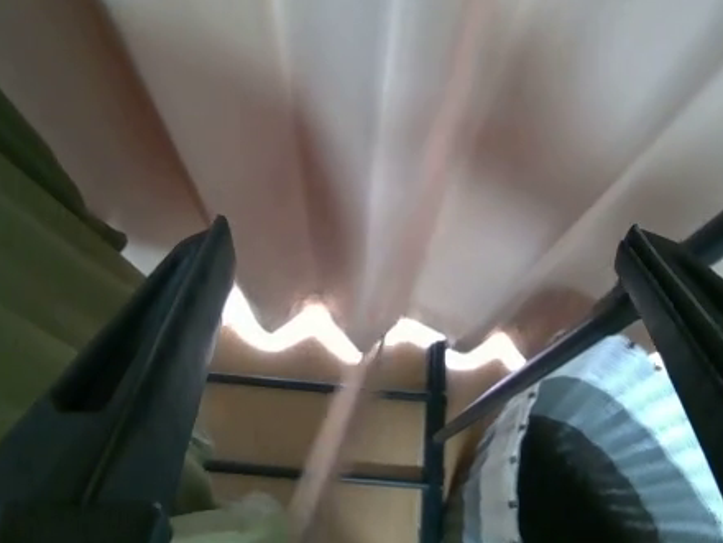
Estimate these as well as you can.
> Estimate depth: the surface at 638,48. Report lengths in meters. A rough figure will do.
Somewhere near 0.38 m.
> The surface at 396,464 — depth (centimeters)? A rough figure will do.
About 102 cm from the camera.
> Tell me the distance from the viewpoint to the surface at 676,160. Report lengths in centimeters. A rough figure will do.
Roughly 51 cm.
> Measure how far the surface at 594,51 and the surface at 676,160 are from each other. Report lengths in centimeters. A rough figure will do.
Looks like 20 cm.
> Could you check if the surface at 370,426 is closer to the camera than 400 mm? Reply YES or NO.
NO
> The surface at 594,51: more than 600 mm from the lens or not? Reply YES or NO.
NO
